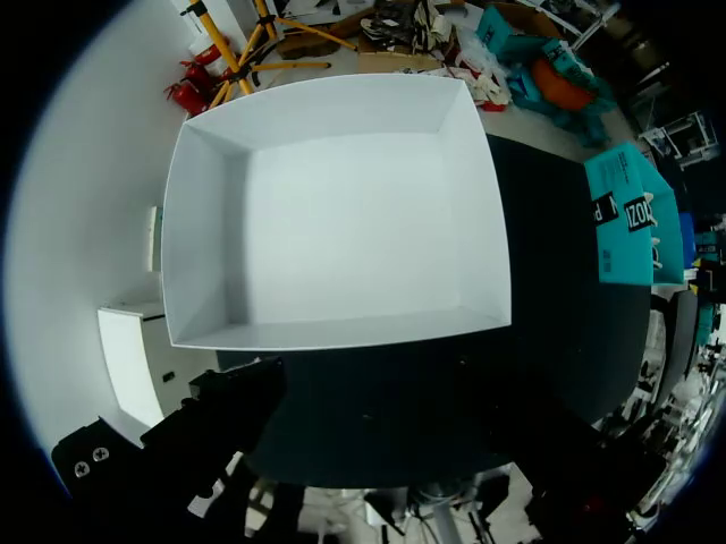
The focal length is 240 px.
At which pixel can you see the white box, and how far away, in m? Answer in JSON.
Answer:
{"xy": [340, 217], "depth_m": 0.339}

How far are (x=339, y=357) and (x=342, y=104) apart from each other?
35.9 centimetres

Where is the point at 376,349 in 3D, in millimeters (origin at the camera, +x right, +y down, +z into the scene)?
(10, 105, 343)

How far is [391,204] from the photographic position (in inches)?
13.37

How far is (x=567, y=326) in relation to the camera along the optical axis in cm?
34.7

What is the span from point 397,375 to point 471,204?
0.869 ft

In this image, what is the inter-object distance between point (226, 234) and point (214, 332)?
6.38 inches

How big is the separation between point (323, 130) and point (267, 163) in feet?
0.352

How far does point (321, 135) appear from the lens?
330mm

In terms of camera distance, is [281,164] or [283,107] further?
[281,164]

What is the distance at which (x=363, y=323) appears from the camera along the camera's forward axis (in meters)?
0.300

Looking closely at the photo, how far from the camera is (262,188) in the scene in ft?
1.108

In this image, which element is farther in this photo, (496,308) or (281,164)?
(281,164)

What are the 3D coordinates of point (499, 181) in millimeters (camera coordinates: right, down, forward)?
(223, -164, 342)

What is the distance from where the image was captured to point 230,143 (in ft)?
0.958

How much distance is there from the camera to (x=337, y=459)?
34.7 cm

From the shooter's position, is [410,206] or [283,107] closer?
[283,107]

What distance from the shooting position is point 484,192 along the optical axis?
22.6 cm
